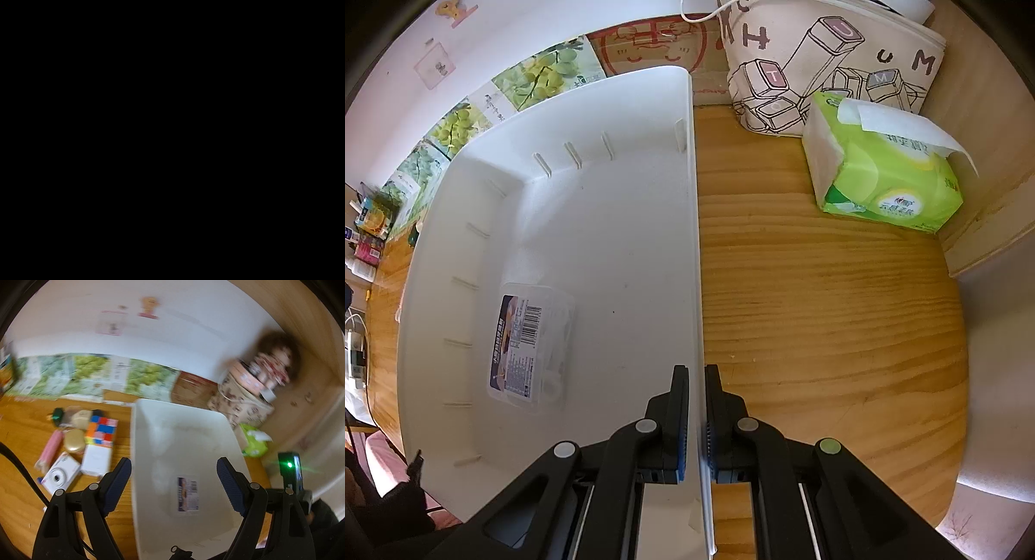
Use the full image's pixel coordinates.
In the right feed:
Question: What's the z-distance of the green tissue pack near <885, 172> from the camera? (Unit: cm) Number only.
Answer: 13.1

Question: Could you work out the distance between the surface at <625, 183> and the green tissue pack near <885, 172>? (Unit: cm) Number only.
Answer: 20.7

Question: Now find how far the surface at <739, 326> is from the surface at <715, 231>. (Unit: cm) Number only.
Answer: 7.6

Question: distance from camera to the surface at <675, 284>? (Unit: cm) Number only.
Answer: 18.5

Question: How far away does the surface at <834, 449> sit from the point where this was shot? (Unit: cm) Number only.
Answer: 6.3

Question: If you stretched a string from the surface at <675, 284> straight to the surface at <901, 305>, how long would it be? (Unit: cm) Number only.
Answer: 18.3

Question: In this picture, how far from the camera is the surface at <625, 183>? (Unit: cm) Number only.
Answer: 21.1

